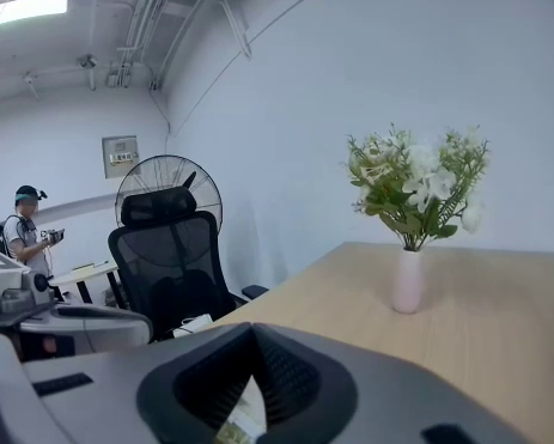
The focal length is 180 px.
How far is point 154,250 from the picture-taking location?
715mm

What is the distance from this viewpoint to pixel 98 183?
5.121 ft

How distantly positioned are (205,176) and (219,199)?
0.177m

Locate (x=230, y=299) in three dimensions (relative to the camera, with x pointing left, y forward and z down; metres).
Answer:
(0.232, 0.839, 0.393)

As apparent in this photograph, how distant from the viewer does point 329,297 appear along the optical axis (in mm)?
401

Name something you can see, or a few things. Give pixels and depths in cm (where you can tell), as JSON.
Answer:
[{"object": "fan", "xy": [166, 183], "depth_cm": 104.9}, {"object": "pack", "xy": [241, 423]}, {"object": "person", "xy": [26, 233]}]

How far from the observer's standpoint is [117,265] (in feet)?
1.976

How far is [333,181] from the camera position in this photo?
0.850 m

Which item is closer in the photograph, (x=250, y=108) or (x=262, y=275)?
(x=250, y=108)

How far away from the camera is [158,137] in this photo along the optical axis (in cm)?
208.8

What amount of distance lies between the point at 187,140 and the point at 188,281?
1.713 metres

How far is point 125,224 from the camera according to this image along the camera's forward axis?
2.123ft

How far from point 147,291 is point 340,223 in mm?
961

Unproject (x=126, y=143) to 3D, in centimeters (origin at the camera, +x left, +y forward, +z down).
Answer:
(190.3, 179.2, -106.9)

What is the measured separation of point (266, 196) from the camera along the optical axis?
117.6 centimetres

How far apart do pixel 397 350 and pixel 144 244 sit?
3.053 ft

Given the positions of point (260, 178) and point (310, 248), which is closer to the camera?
point (310, 248)
